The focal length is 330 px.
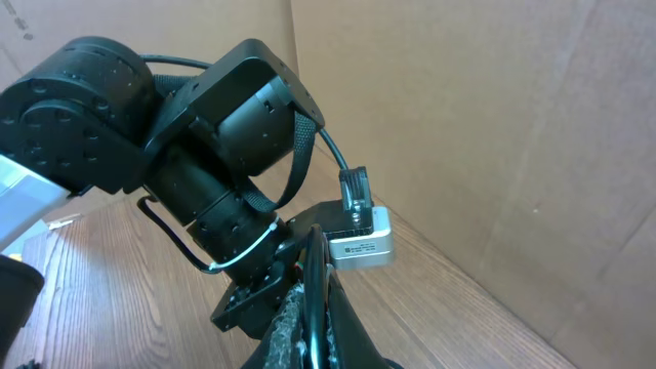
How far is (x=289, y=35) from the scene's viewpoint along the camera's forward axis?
0.961m

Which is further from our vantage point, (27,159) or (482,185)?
(482,185)

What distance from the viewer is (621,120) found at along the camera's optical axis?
33.7 cm

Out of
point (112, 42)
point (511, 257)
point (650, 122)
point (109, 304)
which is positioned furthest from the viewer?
point (109, 304)

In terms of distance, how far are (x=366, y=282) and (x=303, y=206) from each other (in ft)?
0.874

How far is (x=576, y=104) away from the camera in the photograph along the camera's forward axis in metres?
0.367

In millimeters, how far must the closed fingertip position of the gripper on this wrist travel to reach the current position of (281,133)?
127

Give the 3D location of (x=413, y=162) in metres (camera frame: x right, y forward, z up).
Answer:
(0.176, 0.662, 0.040)

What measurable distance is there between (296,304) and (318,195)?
0.798m

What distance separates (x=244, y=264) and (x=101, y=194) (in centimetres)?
86.9

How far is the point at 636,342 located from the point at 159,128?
585 millimetres

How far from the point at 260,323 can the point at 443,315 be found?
1.535 ft

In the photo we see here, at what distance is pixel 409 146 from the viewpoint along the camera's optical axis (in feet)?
2.148

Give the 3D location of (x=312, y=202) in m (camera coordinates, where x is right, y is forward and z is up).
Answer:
(-0.033, 0.855, -0.051)

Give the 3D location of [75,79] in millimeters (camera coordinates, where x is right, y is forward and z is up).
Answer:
(-123, 161, 51)

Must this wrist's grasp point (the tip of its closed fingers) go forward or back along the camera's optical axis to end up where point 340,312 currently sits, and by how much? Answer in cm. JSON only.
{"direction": "back", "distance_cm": 1.9}

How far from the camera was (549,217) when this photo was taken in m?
0.451

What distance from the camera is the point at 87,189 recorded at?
0.192 meters

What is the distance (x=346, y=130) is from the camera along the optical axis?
0.845 metres

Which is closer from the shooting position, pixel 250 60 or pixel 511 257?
pixel 250 60

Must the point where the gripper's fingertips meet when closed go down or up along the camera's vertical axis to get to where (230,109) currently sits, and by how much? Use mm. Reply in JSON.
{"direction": "up", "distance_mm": 78}

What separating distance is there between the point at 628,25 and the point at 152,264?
870 mm

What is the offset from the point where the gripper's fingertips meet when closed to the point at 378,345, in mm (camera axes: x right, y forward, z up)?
(91, 467, -242)

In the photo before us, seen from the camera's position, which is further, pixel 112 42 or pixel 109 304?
pixel 109 304

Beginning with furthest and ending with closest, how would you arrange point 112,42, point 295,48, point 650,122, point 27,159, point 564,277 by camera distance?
point 295,48
point 564,277
point 650,122
point 112,42
point 27,159

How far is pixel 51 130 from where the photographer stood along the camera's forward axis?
0.164m

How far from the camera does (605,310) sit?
43.3cm
